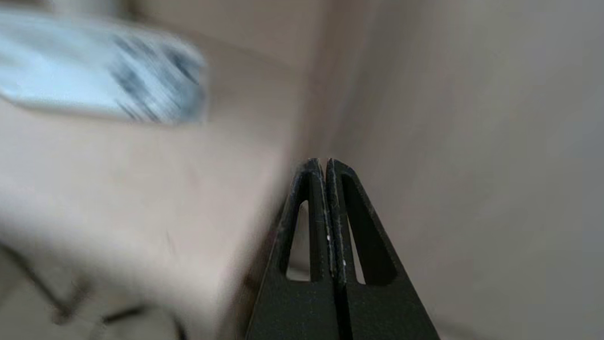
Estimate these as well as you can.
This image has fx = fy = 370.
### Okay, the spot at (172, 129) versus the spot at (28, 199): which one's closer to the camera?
The spot at (28, 199)

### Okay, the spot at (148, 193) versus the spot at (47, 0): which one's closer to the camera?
The spot at (148, 193)

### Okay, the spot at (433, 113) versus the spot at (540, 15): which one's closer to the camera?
The spot at (540, 15)

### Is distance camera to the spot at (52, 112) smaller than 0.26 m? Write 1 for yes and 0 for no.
0

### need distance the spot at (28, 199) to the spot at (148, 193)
0.109 m

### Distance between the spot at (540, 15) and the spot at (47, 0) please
0.595 m

